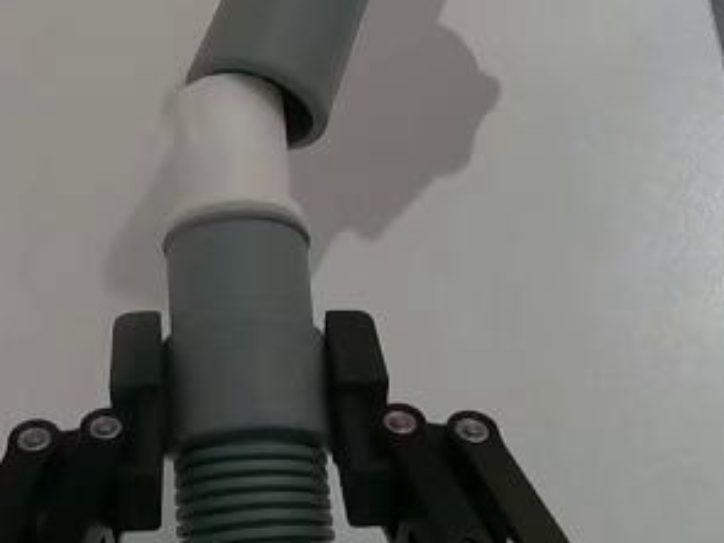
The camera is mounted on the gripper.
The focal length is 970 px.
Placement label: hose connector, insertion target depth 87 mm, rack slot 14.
Input: How far from the camera would you say point 128,270 is?
Output: Roughly 279 mm.
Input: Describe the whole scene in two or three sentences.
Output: Two black gripper jaws hold a grey cylindrical fitting with a ribbed section at the bottom of the view. A white cylindrical section extends from the fitting towards the open end of another grey tube, which is tilted at an angle. The background is a plain pale grey surface with a dark shadow cast across it.
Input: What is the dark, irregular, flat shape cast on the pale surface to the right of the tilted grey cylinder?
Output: Shadow
Input: Looking at this photo, is point 28,123 or point 233,399 farther from where the picture was taken?
Output: Point 28,123.
Input: So how much further back is point 573,194 than the point at 231,147, then?
Output: Roughly 125 mm.
Input: Point 688,62: less than 200 mm from camera? Answer yes or no.
Output: No.
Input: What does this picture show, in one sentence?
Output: A black two-jawed gripper holds a grey ribbed hose fitting whose white end meets another grey tube, against a pale surface.
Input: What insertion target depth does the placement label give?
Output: 87 mm
